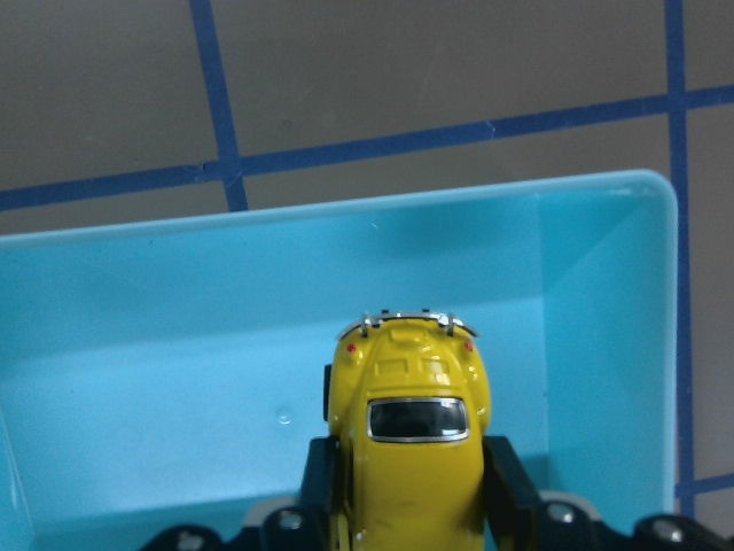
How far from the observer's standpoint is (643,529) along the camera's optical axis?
0.103 m

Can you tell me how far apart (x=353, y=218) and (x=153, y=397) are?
14.6cm

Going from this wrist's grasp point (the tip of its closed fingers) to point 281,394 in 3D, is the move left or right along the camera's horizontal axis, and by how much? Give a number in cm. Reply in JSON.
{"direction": "left", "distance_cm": 6.2}

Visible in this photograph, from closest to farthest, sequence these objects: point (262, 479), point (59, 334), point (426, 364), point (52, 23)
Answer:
point (426, 364)
point (52, 23)
point (59, 334)
point (262, 479)

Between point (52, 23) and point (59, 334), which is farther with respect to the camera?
point (59, 334)

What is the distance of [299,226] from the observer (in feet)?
0.910

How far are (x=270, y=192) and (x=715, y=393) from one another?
288 mm

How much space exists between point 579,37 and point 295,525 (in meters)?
0.270

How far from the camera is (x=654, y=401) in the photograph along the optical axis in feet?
0.692

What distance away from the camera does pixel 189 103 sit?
26.6 cm

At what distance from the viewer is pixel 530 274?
0.293 meters

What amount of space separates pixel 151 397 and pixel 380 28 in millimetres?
229

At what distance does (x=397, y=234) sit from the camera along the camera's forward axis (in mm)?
283

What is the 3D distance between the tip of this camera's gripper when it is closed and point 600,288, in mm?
134

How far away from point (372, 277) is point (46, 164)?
0.571 ft

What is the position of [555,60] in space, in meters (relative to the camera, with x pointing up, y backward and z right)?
(0.110, -0.275, 0.094)

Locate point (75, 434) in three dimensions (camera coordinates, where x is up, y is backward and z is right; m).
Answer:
(-0.089, -0.290, -0.164)

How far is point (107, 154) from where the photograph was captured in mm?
267

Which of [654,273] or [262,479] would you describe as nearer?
[654,273]

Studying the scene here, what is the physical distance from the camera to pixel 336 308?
0.941 feet

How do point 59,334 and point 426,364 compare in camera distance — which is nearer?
point 426,364

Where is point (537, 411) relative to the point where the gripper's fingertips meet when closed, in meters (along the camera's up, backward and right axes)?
(-0.021, -0.148, 0.084)

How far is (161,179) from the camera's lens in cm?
27.1

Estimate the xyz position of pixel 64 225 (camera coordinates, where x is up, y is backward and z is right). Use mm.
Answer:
(24, -271, -158)

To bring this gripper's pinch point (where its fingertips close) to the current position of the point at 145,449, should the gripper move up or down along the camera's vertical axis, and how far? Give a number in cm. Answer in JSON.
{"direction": "down", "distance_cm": 3.8}

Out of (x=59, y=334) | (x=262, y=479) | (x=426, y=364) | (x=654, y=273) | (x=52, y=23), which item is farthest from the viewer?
(x=262, y=479)
